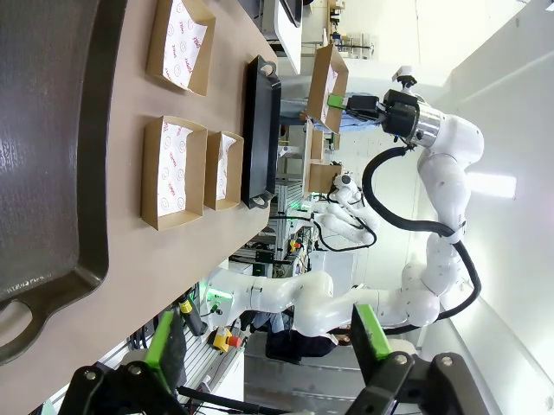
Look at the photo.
Determine whether the surface at (47, 248) is positioned farther from the camera than the surface at (521, 118). (yes/no)
No

Quick one: depth of the surface at (314, 392) (meters)?
Its depth is about 3.38 meters.

Compute the depth of the surface at (71, 263) in camera coordinates. Answer in meters.
Its depth is about 0.26 meters.

For this image, determine the depth of the surface at (267, 368). Answer in meters.
Looks like 3.67 meters.

Looking at this photo, is the surface at (513, 111) or the surface at (479, 221) farther from where the picture was taken?
Farther: the surface at (479, 221)

